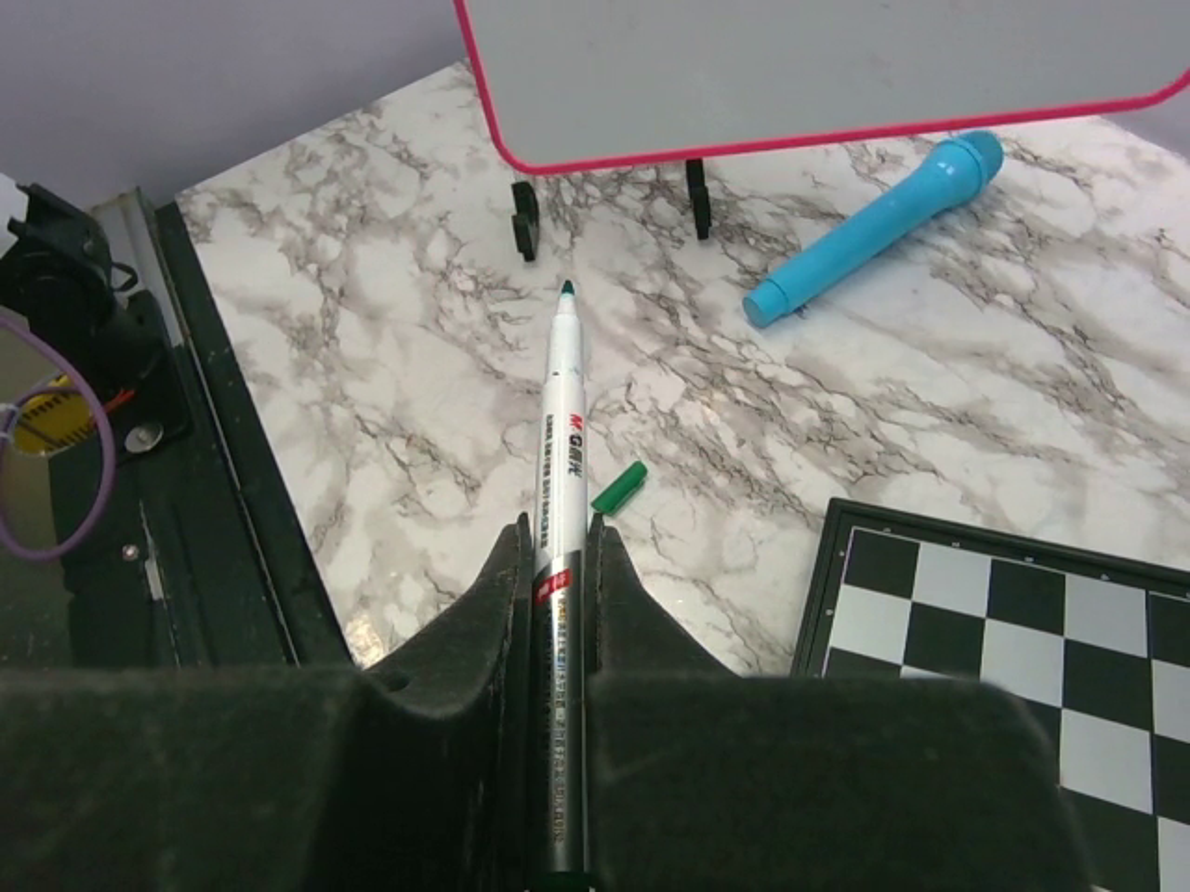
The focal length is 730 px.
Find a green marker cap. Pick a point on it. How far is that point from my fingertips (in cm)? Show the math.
Where the fingertips would meet: pixel (570, 547), depth: about 14.9 cm
Green marker cap: pixel (629, 482), depth: about 46.1 cm
Ahead = object depth - fingertip depth = 46.1 - 14.9 = 31.2 cm
Right of the fingertips: about 2.4 cm
Down from the fingertips: about 0.0 cm
Straight-line distance = sqrt(ahead^2 + right^2 + down^2) = sqrt(31.2^2 + 2.4^2 + 0.0^2) = 31.3 cm
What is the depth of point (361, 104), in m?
0.827
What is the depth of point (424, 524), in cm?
47.7
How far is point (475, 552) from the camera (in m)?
0.459
